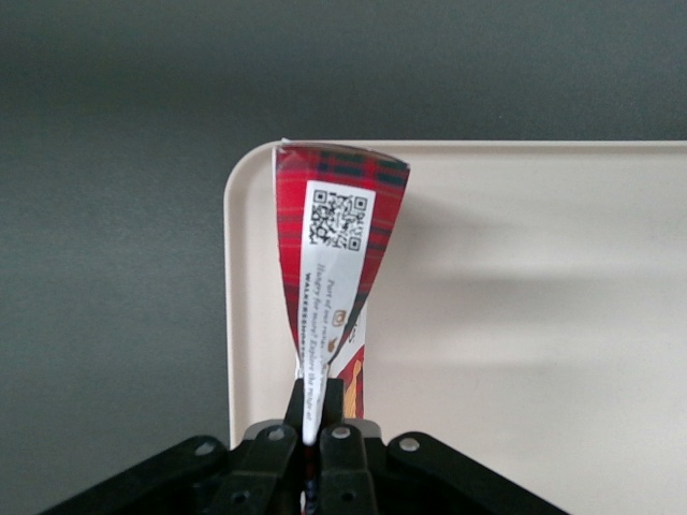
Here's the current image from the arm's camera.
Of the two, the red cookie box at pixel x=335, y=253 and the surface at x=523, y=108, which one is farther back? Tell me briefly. Looks like the surface at x=523, y=108.
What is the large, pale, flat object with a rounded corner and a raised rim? A cream-beige tray
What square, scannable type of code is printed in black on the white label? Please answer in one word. QR
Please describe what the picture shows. A black gripper holds a red tartan package with a white label above a cream-beige tray on a dark grey surface.
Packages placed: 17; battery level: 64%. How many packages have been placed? A total of 17 packages have been placed.
